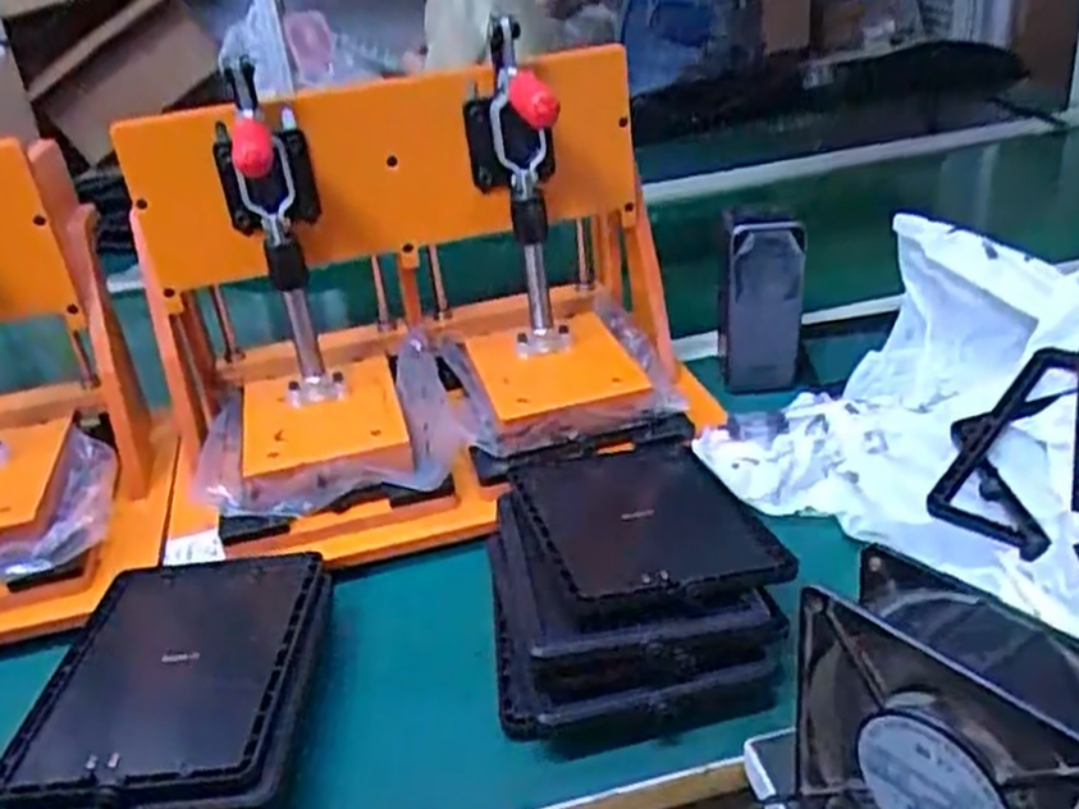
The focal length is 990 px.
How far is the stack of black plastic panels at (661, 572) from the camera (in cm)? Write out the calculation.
Endpoints: (490, 570), (798, 570)
True span ≈ 17.1 cm
Span in pixels = 798 - 490 = 308 px
Depth = focal length * true span / span in pixels = 990 * 17.1 / 308 = 55.0 cm
